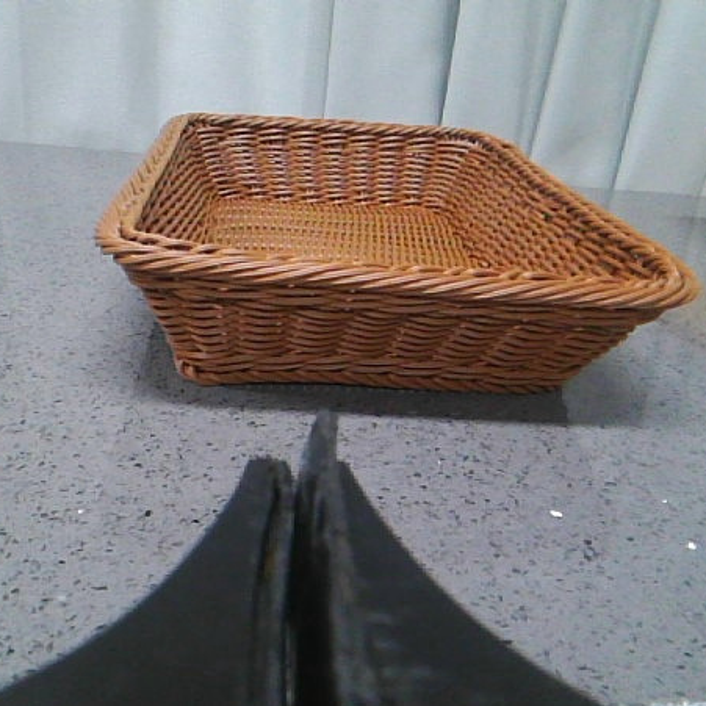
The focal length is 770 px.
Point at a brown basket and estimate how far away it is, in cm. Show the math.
Position in the image: (382, 299)
Endpoints: (98, 246), (682, 261)
Size in the image = sqrt((682 - 98)^2 + (261 - 246)^2) = 584 px
True size ≈ 23.6 cm
Distance from the camera = focal length * true size / size in the image = 770 * 23.6 / 584 = 31.1 cm
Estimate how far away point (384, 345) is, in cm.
30.8
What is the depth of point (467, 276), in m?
0.283
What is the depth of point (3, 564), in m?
0.220
